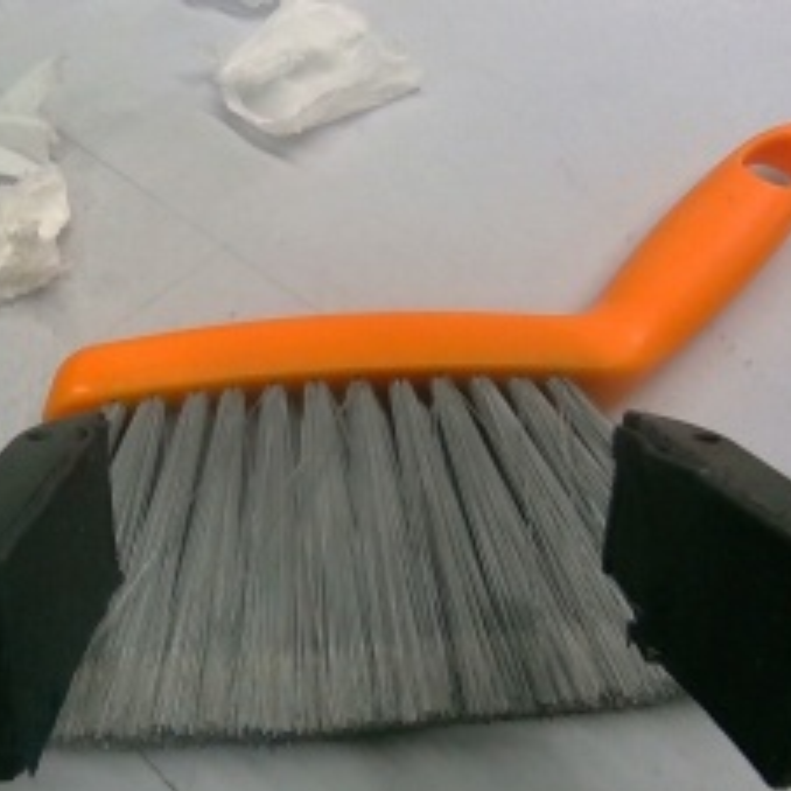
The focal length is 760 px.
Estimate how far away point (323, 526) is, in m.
0.124
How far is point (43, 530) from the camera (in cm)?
7.6
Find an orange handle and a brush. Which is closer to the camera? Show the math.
Orange handle: at (719, 236), depth ≈ 17.5 cm
Brush: at (362, 463), depth ≈ 13.5 cm
Comparison: 13.5 < 17.5
Closer to the camera: brush
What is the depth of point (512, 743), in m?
0.124
